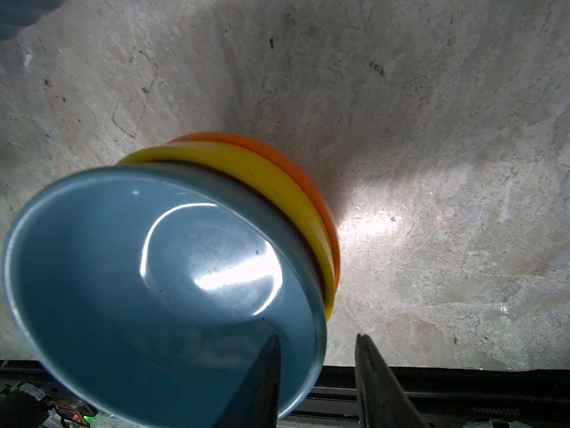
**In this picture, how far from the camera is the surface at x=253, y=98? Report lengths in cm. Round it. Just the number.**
15

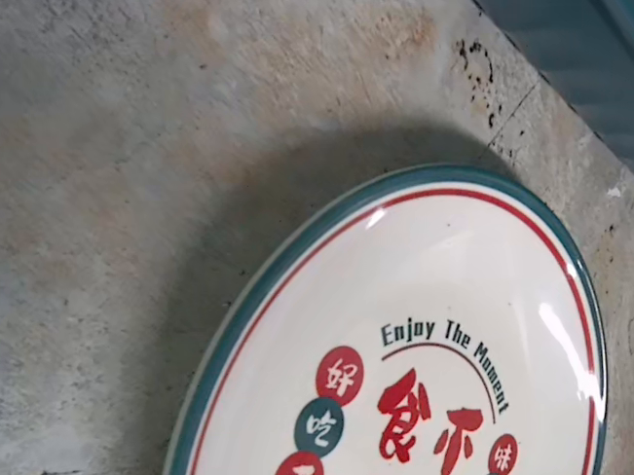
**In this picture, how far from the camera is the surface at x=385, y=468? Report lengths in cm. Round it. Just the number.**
22

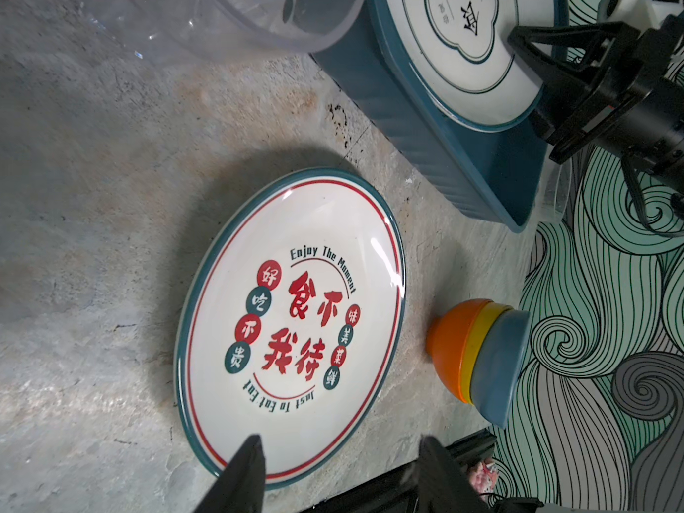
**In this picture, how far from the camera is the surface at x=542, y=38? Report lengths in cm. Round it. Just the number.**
28

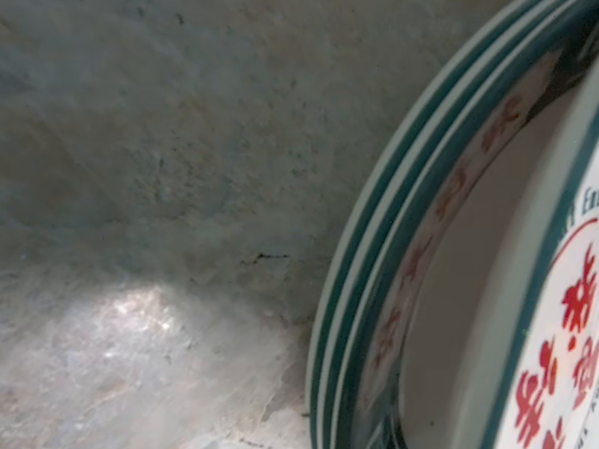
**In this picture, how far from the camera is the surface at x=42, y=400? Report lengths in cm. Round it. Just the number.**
12

